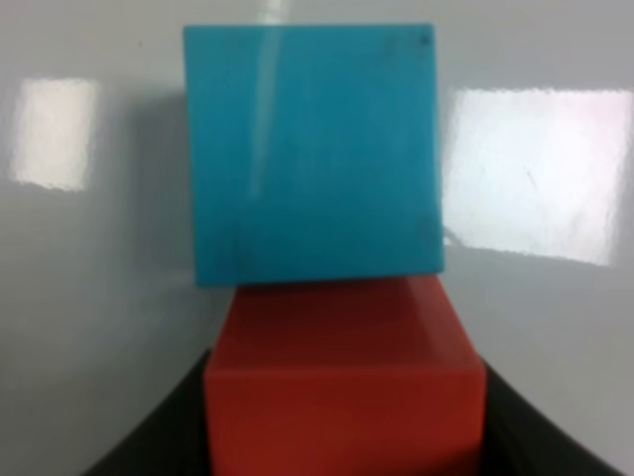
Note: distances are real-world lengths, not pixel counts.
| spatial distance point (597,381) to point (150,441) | 13.5 centimeters |
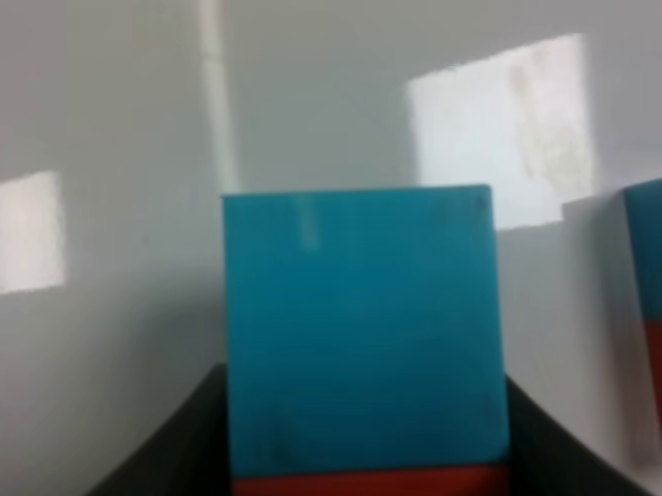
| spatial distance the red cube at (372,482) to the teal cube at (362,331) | 2.4 centimeters |
